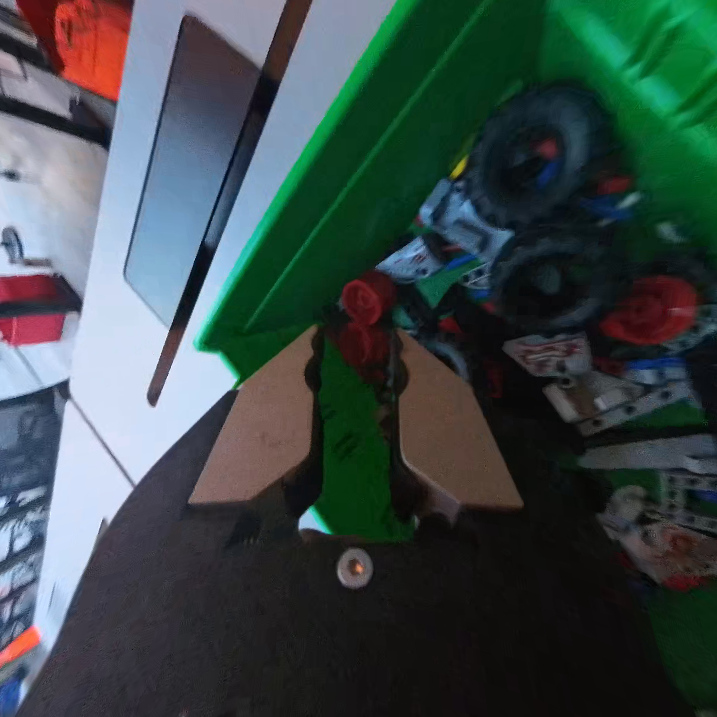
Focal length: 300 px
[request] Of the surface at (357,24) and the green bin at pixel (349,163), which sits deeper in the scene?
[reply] surface at (357,24)
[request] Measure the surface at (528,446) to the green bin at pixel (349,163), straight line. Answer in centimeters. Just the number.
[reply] 12.0
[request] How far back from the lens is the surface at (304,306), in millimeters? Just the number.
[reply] 198
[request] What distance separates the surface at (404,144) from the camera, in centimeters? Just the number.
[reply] 13.0
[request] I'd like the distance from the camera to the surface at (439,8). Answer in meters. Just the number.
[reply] 0.091
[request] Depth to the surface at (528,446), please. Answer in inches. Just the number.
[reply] 3.0
